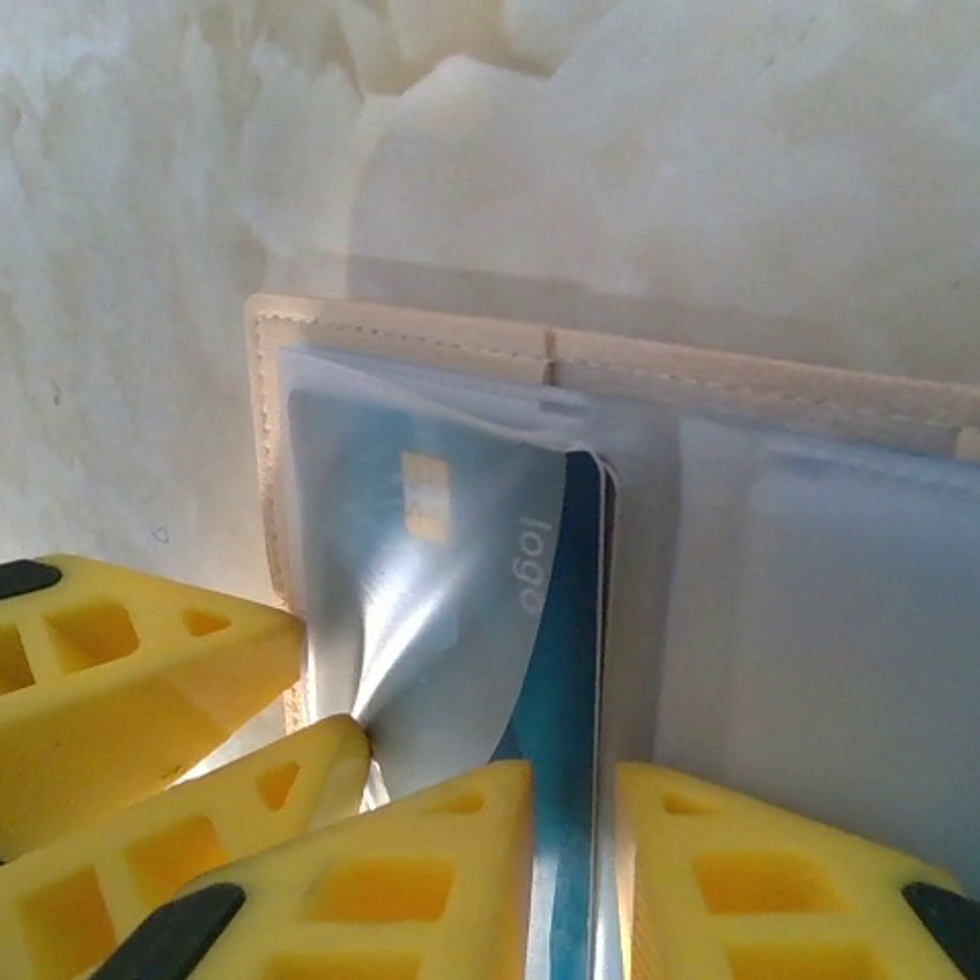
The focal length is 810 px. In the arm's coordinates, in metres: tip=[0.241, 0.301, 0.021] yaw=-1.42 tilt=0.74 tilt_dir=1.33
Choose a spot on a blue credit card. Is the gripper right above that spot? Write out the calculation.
Blue credit card: at (582, 615)
Where the gripper would land: (606, 783)
Gap right in the image ≈ -0.004 m
Gap up in the image ≈ 0.020 m
Image right, in the arm's axes = (cos(yaw), sin(yaw)) = (cos(-1.42), sin(-1.42)) = (0.150, -0.989)
Image up, in the arm's axes = (-sin(yaw), cos(yaw)) = (0.989, 0.150)
Move = gap right · image right + gap up · image up = -0.004 · (0.150, -0.989) + 0.020 · (0.989, 0.150) = (0.019, 0.007) m
Target = tip + move = (0.241, 0.301) + (0.019, 0.007) = (0.260, 0.308) m
Length of the move = √(0.019² + 0.007²) = 0.02025 m
Lined up (within 0.02 m)? 0.02025 ≥ 0.02, so no
